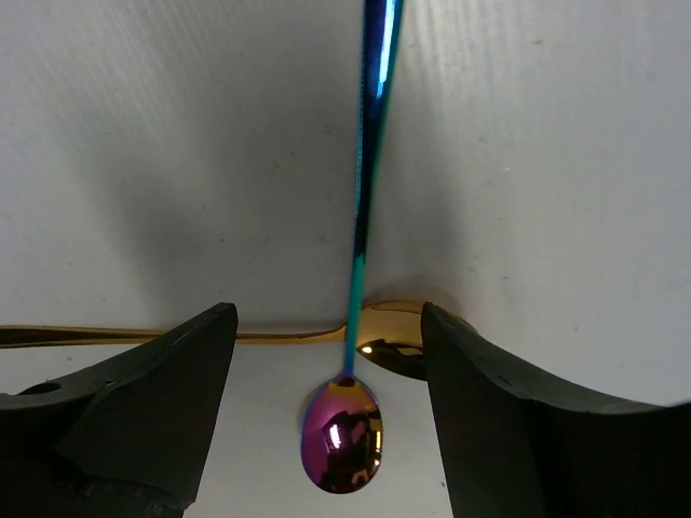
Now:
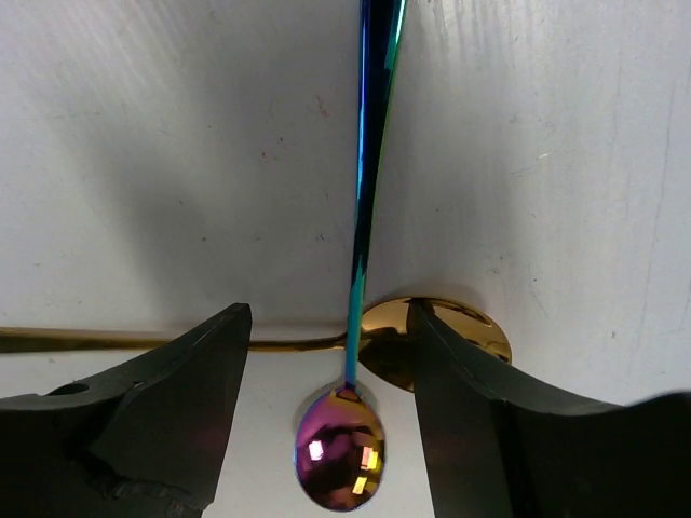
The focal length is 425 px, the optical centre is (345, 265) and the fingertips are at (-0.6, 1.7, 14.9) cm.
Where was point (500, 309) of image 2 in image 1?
[477, 304]
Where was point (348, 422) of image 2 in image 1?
[350, 407]
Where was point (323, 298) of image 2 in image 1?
[322, 294]
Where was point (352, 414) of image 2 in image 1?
[353, 400]
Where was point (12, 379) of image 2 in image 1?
[9, 372]
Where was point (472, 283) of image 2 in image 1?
[452, 280]
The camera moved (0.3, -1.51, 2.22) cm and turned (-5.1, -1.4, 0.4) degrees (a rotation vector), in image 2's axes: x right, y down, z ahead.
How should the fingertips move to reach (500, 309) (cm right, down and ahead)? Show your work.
Same point in image 1: (477, 304)
Lens distortion: small
Without the rotation = (477, 304) rotated by (5.1, 1.4, -0.4) degrees = (488, 265)
Parallax in y = 265 - 309 = -44 px
Pixels from centre = 265 - 265 = 0 px
Depth = (focal length × move down - pixels from centre × move ahead) / parallax = (425 × (-1.51) - 0 × 2.22) / (-44) = (-641.75 - 0) / (-44) = -641.75 / (-44) = 14.6 cm
Right of the camera = (x - centre x) × depth / focal length = (500 - 345) × 14.6 / 425 = 5.3 cm
Down from the camera = (y - centre y) × depth / focal length = (309 - 265) × 14.6 / 425 = 1.5 cm
From the fingertips = (right, down, depth) - fingertips = (5.3, 1.5, 14.6) - (-0.6, 1.7, 14.9) = (5.9, -0.2, -0.3) cm
Is that point where the fingertips would close? no
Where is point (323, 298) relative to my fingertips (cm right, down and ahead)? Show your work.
Same point in image 1: (322, 294)
Lens distortion: small
Without the rotation = (322, 294) rotated by (5.1, 1.4, -0.4) degrees = (333, 256)
Parallax in y = 256 - 298 = -42 px
Pixels from centre = 256 - 265 = -9 px
Depth = (focal length × move down - pixels from centre × move ahead) / parallax = (425 × (-1.51) - (-9) × 2.22) / (-42) = (-641.75 - (-19.98)) / (-42) = -621.77 / (-42) = 14.8 cm
Right of the camera = (x - centre x) × depth / focal length = (323 - 345) × 14.8 / 425 = -0.8 cm
Down from the camera = (y - centre y) × depth / focal length = (298 - 265) × 14.8 / 425 = 1.1 cm
From the fingertips = (right, down, depth) - fingertips = (-0.8, 1.1, 14.8) - (-0.6, 1.7, 14.9) = (-0.2, -0.6, -0.1) cm
Is that point where the fingertips would close? yes
